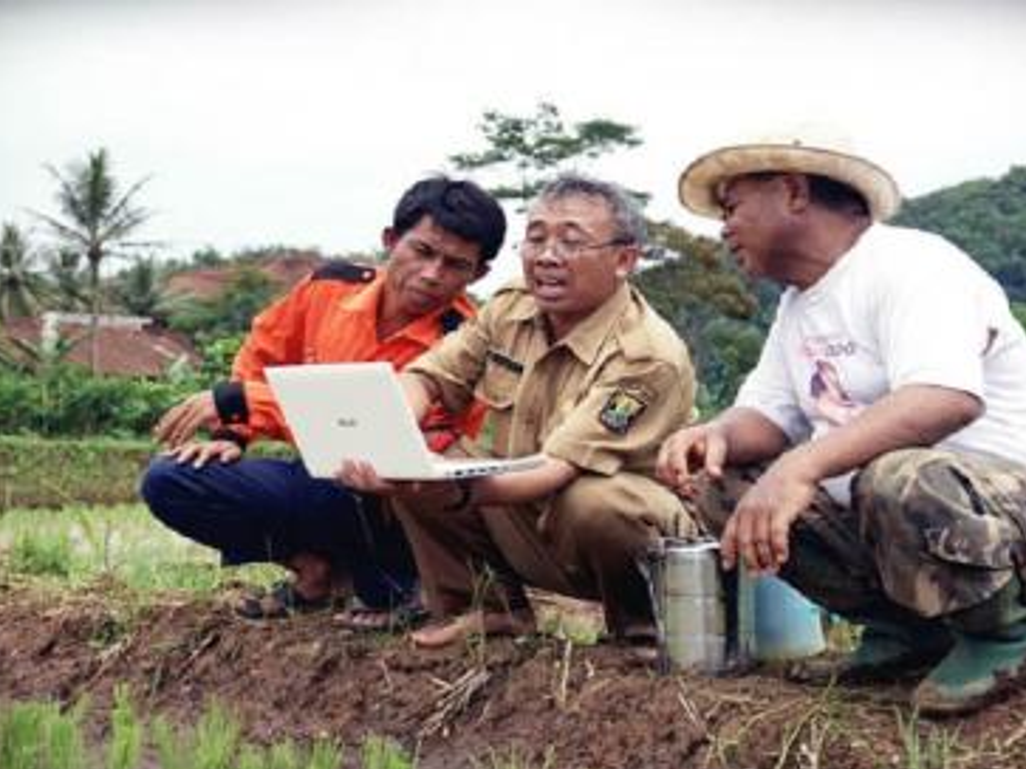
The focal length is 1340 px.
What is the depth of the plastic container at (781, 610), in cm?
339.8
